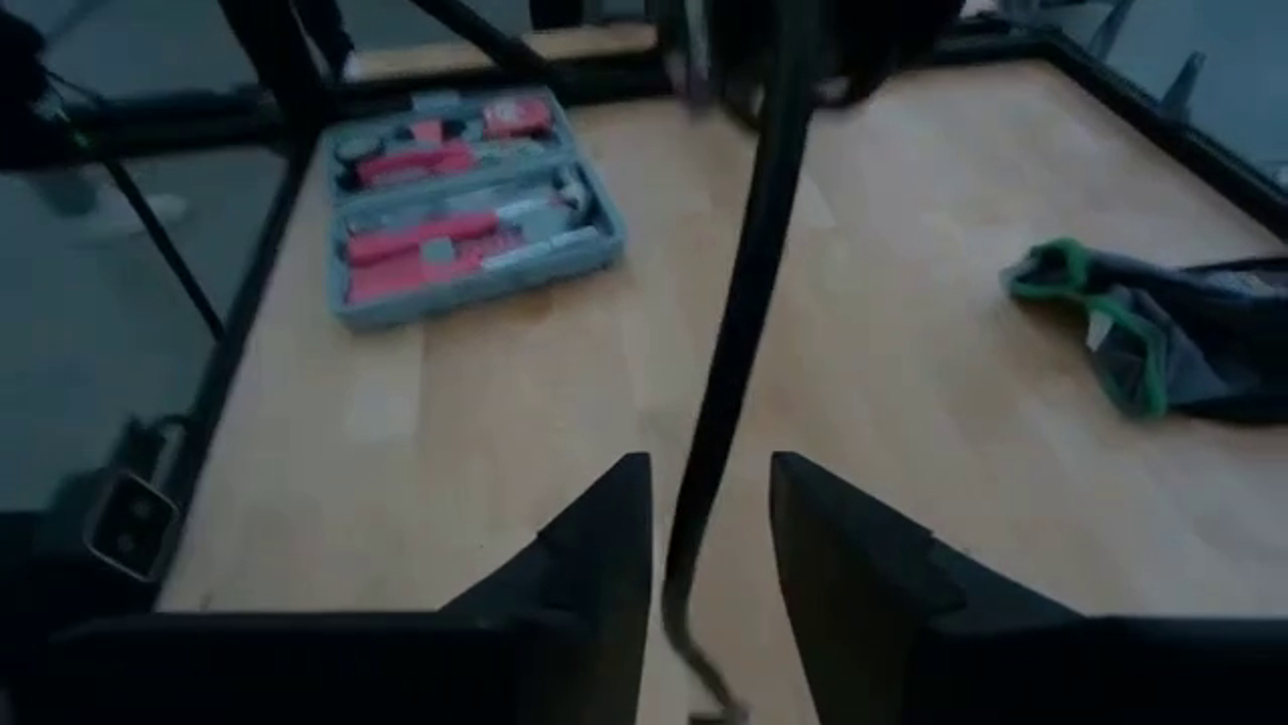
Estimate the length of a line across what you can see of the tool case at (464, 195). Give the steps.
True size ≈ 19.9 cm
Endpoints: (333, 231), (586, 162)
Size in the image = √((586 - 333)² + (231 - 162)²) = 262 px
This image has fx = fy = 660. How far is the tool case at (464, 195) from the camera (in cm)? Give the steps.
Depth = focal length · true size / size in the image = 660 · 19.9 / 262 = 50.1 cm
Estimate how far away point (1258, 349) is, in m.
0.357
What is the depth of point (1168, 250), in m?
0.467
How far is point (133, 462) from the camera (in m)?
0.331
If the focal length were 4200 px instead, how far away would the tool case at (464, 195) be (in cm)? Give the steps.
Depth = focal length · true size / size in the image = 4200 · 19.9 / 262 = 319.0 cm
